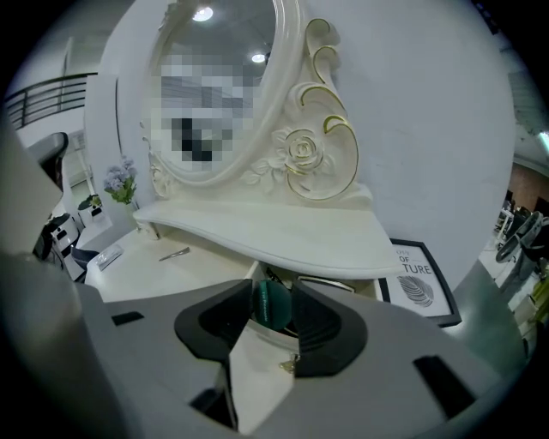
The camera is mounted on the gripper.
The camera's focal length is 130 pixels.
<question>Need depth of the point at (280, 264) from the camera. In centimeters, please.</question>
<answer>Roughly 13.5 cm.</answer>
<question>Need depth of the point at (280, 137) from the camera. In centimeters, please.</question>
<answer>Roughly 19.2 cm.</answer>
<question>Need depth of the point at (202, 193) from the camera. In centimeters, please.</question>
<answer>Roughly 31.9 cm.</answer>
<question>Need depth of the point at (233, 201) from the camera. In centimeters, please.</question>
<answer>Roughly 29.7 cm.</answer>
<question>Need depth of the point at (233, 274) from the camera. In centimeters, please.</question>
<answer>Roughly 22.9 cm.</answer>
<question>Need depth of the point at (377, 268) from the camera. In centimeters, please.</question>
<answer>Roughly 10.5 cm.</answer>
